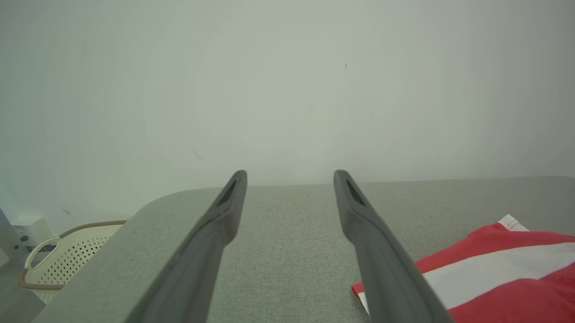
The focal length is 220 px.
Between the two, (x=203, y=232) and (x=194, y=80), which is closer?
(x=203, y=232)

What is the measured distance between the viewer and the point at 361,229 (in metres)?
0.077

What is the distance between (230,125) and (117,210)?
0.434m

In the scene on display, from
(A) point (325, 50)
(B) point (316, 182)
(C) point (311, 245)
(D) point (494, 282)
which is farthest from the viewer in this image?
(B) point (316, 182)

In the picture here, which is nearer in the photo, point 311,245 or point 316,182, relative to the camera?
point 311,245

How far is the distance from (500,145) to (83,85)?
3.631 feet

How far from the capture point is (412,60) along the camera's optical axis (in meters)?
0.512

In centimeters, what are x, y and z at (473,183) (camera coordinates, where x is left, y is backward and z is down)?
(-38.4, -43.9, 5.8)

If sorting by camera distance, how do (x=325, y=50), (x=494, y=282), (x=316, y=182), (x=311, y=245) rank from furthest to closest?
1. (x=316, y=182)
2. (x=325, y=50)
3. (x=311, y=245)
4. (x=494, y=282)

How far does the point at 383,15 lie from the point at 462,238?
468 millimetres

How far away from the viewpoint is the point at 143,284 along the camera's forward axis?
0.245 metres

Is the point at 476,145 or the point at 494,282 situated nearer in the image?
the point at 494,282

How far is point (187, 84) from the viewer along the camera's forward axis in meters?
0.523

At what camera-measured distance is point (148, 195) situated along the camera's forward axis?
2.024 feet

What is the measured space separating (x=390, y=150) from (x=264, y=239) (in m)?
0.444

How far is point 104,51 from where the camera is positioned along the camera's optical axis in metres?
0.497

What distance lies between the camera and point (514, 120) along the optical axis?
22.25 inches

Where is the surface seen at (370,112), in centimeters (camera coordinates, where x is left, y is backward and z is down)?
(-21.3, -55.2, -10.8)

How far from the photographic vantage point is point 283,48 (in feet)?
1.643

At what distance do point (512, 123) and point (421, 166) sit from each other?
0.884 ft

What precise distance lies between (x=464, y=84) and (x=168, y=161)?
787mm

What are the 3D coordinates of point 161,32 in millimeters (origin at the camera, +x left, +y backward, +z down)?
(284, -487, -278)

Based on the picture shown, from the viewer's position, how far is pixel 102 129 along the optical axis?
0.554 metres
